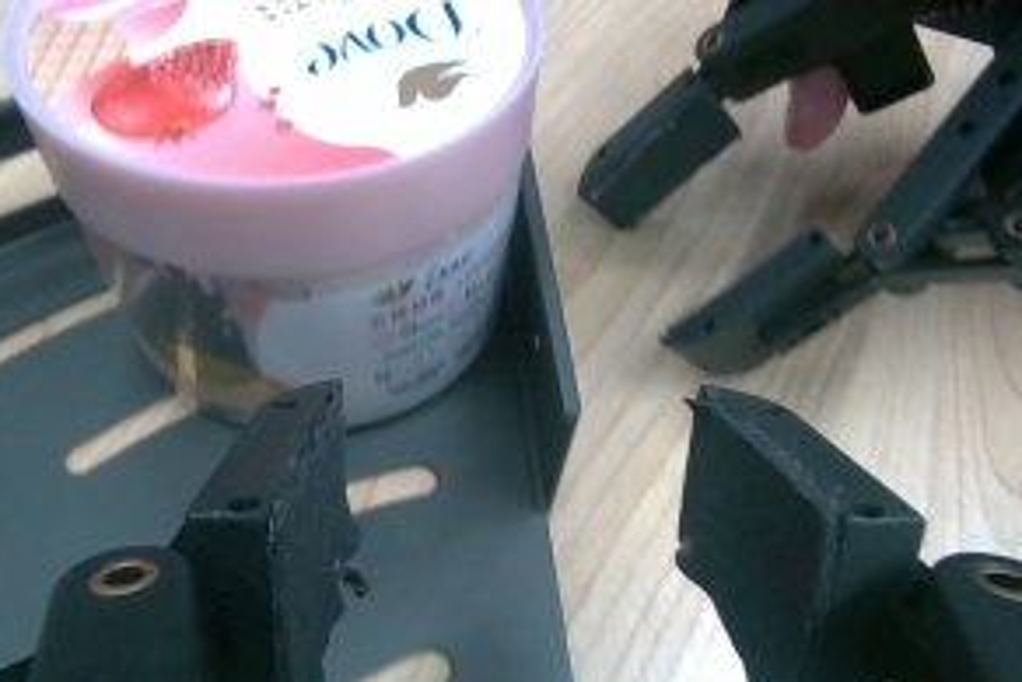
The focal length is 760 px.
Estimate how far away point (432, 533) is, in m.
0.157
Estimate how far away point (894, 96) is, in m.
0.194
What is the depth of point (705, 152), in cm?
19.5
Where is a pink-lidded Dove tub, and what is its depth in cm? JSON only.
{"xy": [285, 138], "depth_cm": 12.1}
